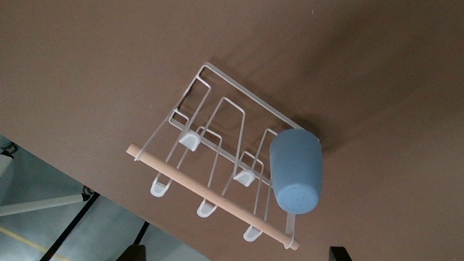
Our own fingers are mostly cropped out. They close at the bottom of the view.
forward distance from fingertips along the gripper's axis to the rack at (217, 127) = 37.1 centimeters
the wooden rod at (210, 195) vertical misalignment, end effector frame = down 3.2 centimeters
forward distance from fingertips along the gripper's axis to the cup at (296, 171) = 22.7 centimeters
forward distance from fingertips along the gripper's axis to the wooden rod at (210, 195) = 21.6 centimeters
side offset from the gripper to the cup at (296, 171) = right 5.7 centimeters
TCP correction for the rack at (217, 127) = left 6.1 centimeters, up 4.2 centimeters
